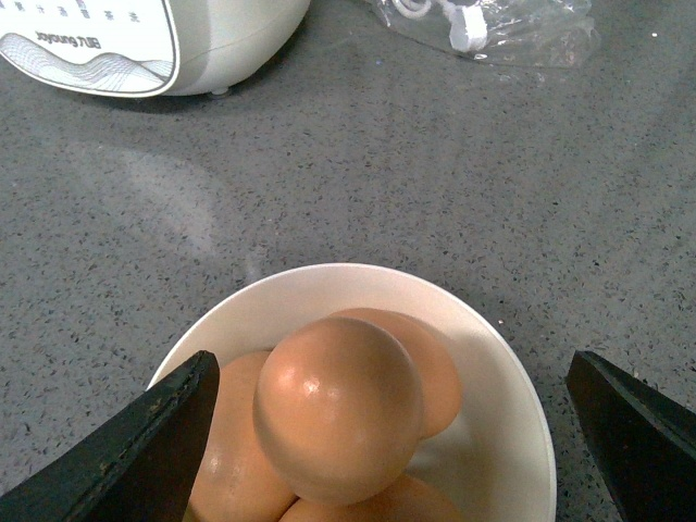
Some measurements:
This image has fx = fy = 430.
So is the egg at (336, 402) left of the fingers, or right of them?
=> left
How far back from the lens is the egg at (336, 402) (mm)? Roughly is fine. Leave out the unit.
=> 88
